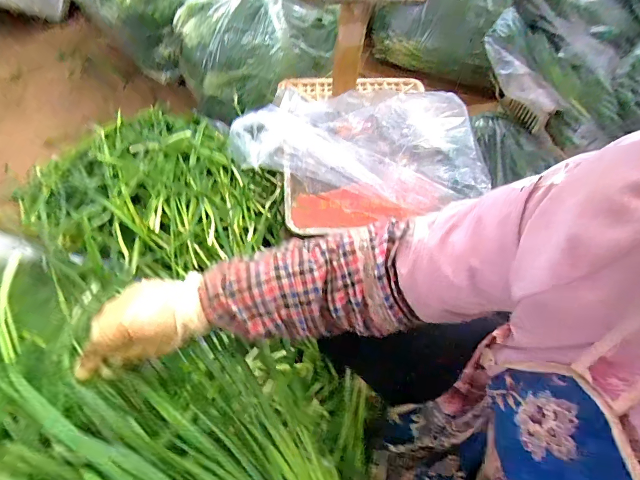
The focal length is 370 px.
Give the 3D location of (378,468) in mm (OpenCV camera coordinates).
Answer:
(80, 312, 499)

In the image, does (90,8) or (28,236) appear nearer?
(28,236)

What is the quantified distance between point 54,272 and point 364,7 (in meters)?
0.735

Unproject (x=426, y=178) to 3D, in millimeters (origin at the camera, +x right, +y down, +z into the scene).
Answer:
(179, -104, 616)

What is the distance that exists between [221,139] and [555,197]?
82.0cm

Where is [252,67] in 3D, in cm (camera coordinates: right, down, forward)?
(-18.6, -47.4, 100.6)

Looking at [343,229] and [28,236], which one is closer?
[343,229]

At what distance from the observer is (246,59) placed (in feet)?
3.239

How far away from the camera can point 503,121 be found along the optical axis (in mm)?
779

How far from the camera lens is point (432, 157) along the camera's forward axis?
630mm

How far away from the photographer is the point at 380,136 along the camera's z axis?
2.197 ft

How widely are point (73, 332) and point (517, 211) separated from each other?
652 millimetres

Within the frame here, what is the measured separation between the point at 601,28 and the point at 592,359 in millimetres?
702

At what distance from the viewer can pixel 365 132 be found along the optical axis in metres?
0.675

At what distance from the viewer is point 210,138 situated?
0.918 m

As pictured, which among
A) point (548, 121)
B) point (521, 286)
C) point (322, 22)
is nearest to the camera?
point (521, 286)

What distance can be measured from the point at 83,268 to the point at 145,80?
84.1 centimetres

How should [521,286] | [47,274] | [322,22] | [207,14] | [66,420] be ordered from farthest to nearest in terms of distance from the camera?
[322,22], [207,14], [47,274], [66,420], [521,286]

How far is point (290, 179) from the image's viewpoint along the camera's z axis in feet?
2.271

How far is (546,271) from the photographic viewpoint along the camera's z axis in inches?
8.31

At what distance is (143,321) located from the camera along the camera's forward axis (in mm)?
333

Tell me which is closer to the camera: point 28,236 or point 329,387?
point 329,387

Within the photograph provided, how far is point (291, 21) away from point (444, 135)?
2.205ft
